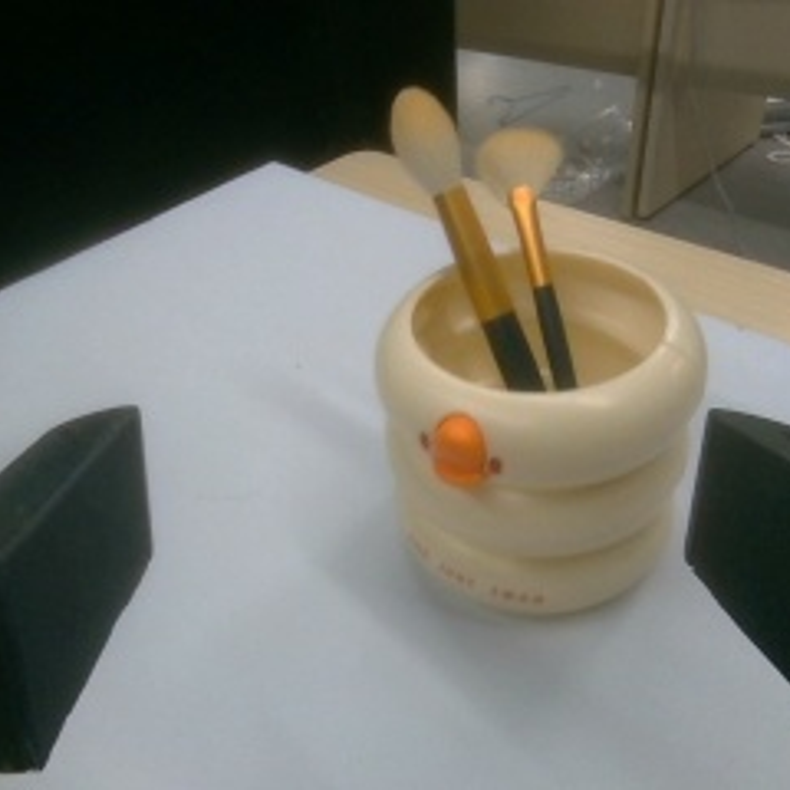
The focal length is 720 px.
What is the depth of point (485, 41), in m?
1.747
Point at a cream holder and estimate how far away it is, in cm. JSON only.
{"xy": [538, 472], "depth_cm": 19.8}
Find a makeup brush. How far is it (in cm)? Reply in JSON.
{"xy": [422, 123], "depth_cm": 23.0}
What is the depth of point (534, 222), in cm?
24.5
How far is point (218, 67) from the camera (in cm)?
94.7
